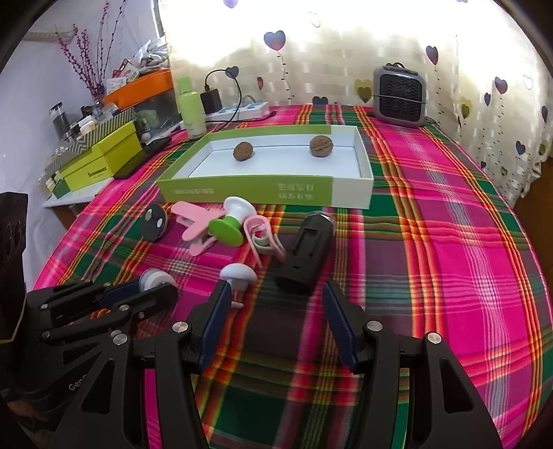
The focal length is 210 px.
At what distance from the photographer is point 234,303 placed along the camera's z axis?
13.8 centimetres

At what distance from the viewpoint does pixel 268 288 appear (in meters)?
0.151

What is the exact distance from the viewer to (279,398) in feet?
0.315

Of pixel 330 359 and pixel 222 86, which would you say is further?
pixel 222 86

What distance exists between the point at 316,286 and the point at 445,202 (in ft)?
0.604

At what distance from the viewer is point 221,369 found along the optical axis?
4.40 inches

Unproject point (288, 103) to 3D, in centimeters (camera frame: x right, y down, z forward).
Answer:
(4.1, -38.3, 55.2)

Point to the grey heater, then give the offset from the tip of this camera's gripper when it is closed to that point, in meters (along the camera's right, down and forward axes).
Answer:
[399, 97], offset (0.253, -0.311, 0.184)

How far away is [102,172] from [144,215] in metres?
0.360

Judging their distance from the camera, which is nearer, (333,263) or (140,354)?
(140,354)

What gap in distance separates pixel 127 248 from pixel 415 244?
0.298 metres

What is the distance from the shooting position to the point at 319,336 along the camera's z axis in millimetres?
121

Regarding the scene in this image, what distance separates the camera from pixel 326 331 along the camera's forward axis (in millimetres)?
122

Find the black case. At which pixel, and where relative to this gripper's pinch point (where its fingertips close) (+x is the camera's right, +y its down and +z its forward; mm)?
[306, 252], offset (21, -22, 17)

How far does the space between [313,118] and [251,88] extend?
287 millimetres

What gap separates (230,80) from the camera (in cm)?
54.5

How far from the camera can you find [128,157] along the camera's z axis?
0.442 m

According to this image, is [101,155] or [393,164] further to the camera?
[101,155]

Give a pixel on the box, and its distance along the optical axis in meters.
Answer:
(263, 191), 0.204 meters

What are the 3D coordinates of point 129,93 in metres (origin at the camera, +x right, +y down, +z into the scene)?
(-0.448, -0.427, 0.435)
